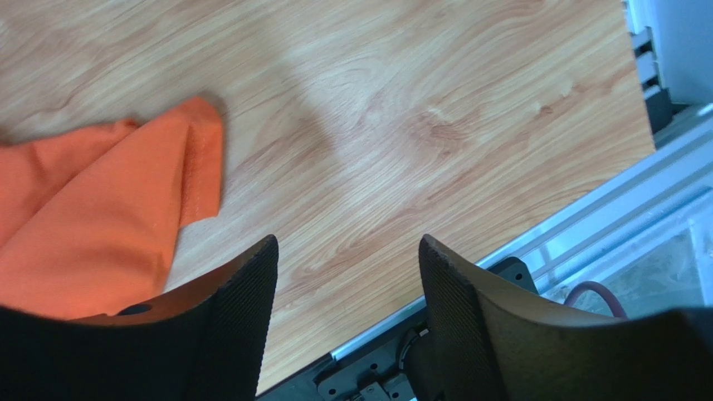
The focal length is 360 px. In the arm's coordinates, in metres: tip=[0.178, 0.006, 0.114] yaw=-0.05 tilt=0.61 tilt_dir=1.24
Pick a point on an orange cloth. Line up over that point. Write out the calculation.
Orange cloth: pixel (107, 184)
Where the gripper would land: (324, 180)
Error right in the picture ≈ -0.130 m
Error up in the picture ≈ 0.009 m
Picture right, in the arm's axes = (cos(yaw), sin(yaw)) = (cos(-0.05), sin(-0.05)) = (0.999, -0.050)
Picture up, in the arm's axes = (-sin(yaw), cos(yaw)) = (0.050, 0.999)
Move = error right × picture right + error up × picture up = -0.130 × (0.999, -0.050) + 0.009 × (0.050, 0.999) = (-0.129, 0.015) m
Goal = tip + move = (0.178, 0.006) + (-0.129, 0.015) = (0.049, 0.021) m
Length of the move = √((-0.129)² + 0.015²) = 0.130 m
Lined up to begin with (within 0.02 m)? 0.130 ≥ 0.02, so no
